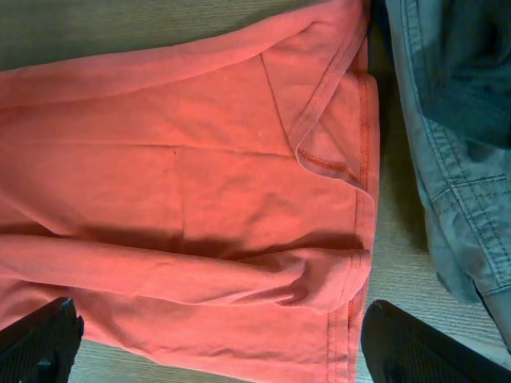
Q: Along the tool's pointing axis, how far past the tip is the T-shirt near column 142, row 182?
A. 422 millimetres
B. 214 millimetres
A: B
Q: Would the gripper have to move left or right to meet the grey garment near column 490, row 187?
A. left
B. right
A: B
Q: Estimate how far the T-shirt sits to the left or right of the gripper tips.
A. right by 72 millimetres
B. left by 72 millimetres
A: B
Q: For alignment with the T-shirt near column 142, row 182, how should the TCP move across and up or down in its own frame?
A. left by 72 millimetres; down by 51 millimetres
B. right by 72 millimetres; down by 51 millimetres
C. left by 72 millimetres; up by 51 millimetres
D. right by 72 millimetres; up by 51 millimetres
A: A
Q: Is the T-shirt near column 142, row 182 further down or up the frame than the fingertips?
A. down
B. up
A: B
